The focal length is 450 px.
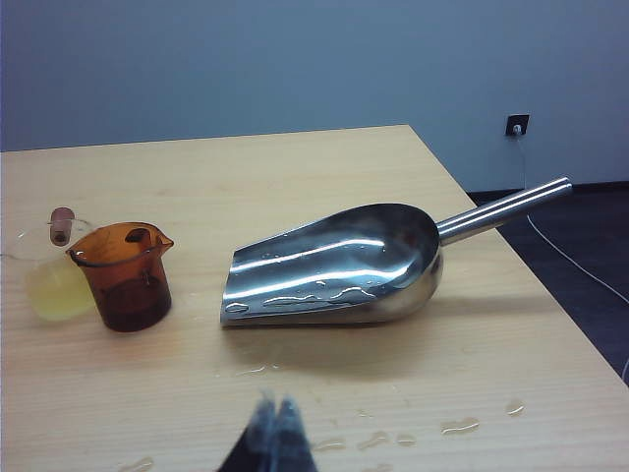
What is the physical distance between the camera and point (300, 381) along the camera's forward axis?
28.2 centimetres

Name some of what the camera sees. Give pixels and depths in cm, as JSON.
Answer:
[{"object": "shiny metal scoop", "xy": [334, 265], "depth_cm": 35.7}]

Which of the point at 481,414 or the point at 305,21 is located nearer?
the point at 481,414

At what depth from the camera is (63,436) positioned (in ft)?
0.83

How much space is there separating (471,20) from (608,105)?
77.7 centimetres

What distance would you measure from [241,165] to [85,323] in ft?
1.02

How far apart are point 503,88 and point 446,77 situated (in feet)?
0.86

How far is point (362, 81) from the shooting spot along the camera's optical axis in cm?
168.1

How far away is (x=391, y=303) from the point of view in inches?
11.29

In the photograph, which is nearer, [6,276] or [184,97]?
[6,276]

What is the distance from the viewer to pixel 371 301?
0.934ft

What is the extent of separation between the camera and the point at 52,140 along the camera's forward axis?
5.207ft

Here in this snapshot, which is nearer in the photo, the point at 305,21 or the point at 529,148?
the point at 305,21

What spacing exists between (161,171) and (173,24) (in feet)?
3.57

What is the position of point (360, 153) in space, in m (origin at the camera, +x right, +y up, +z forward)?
(0.055, 0.111, 0.616)

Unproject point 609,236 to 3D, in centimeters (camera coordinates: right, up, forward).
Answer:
(121.6, -0.8, 188.5)

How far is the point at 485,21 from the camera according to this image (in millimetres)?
1649

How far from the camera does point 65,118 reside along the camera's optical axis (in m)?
1.56
